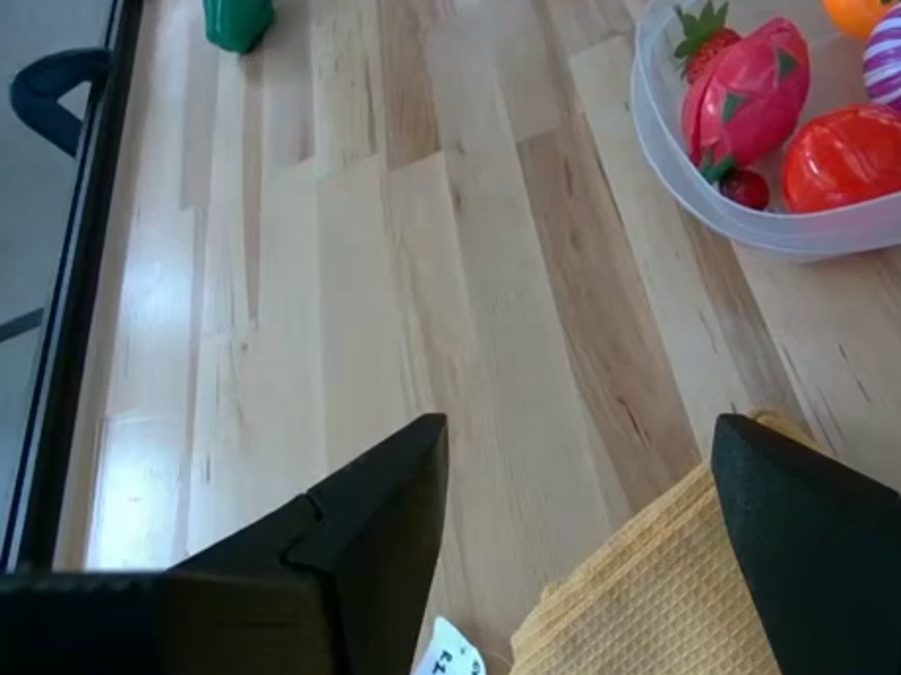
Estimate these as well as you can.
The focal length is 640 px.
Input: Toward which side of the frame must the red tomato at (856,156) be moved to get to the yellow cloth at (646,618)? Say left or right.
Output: left
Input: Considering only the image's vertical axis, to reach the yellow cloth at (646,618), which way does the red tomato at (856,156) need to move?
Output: down
